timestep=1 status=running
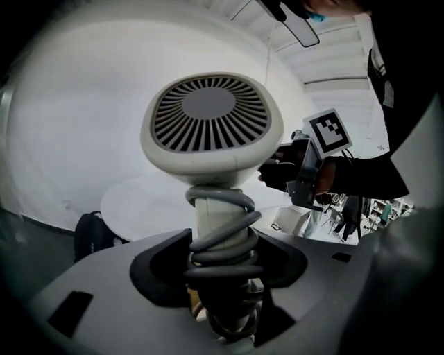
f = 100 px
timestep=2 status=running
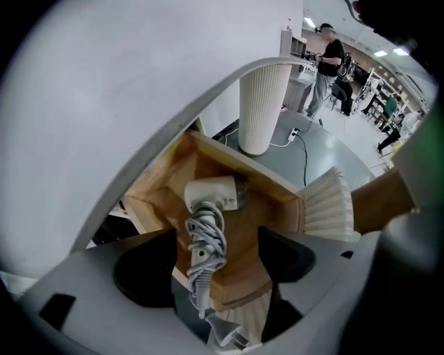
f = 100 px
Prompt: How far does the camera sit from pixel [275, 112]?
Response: About 49.1 cm

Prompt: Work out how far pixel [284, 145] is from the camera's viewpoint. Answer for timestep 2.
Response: About 82.5 cm

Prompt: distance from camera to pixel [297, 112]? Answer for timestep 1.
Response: About 115.8 cm

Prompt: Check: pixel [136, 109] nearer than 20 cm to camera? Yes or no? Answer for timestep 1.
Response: No

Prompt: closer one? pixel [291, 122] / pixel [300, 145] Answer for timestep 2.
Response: Pixel [300, 145]

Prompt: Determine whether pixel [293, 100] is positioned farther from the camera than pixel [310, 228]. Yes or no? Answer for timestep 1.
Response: No

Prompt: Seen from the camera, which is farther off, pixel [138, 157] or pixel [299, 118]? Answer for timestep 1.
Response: Pixel [299, 118]

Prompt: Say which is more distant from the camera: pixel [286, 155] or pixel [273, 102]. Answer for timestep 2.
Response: Pixel [286, 155]

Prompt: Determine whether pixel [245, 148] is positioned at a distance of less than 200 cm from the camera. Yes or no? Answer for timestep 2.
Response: Yes

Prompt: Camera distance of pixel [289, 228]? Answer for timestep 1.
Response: About 129.5 cm

